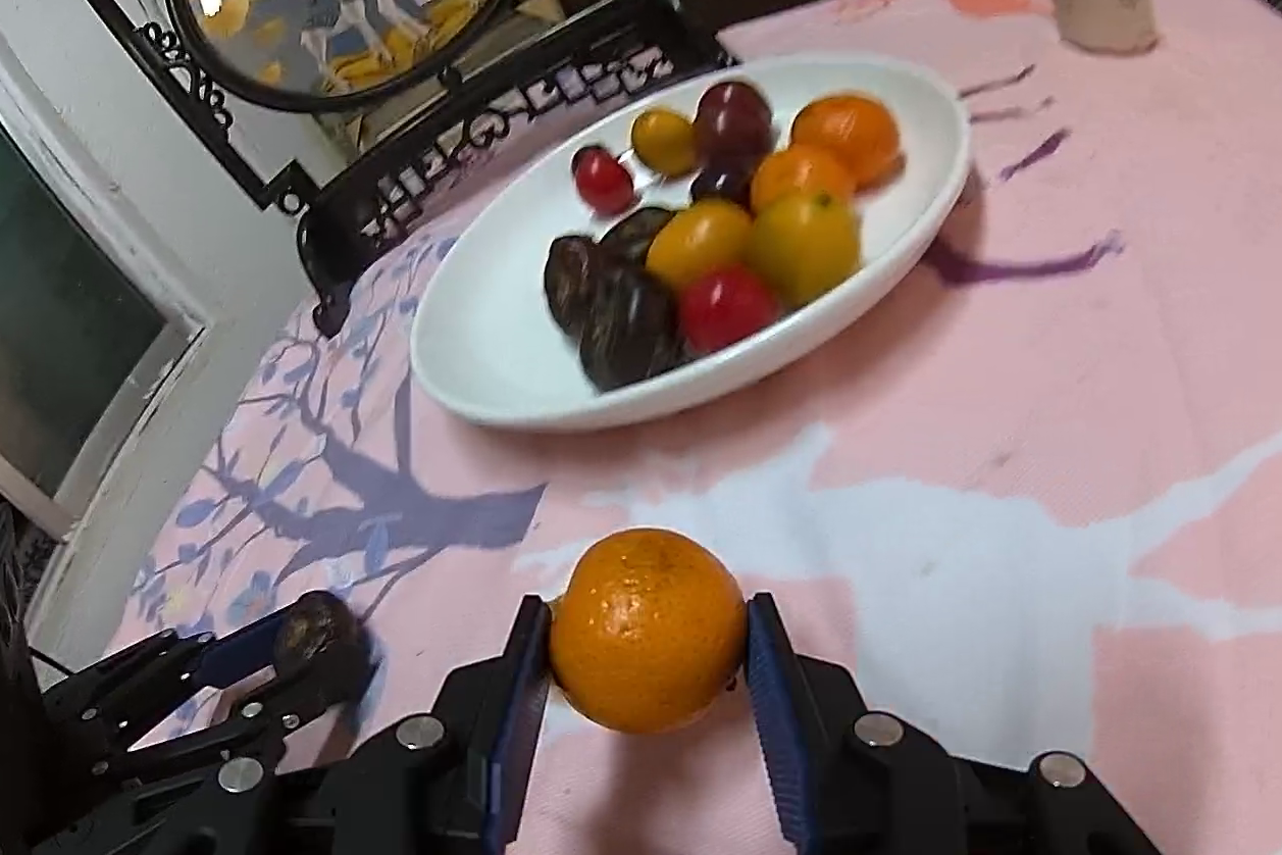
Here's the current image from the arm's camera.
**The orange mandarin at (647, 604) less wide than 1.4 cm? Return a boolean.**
False

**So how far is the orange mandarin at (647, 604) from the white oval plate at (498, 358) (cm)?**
The distance from the orange mandarin at (647, 604) to the white oval plate at (498, 358) is 18.5 cm.

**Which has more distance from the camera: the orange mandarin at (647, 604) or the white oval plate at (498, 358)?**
In terms of distance to the camera, between the white oval plate at (498, 358) and the orange mandarin at (647, 604) the larger belongs to the white oval plate.

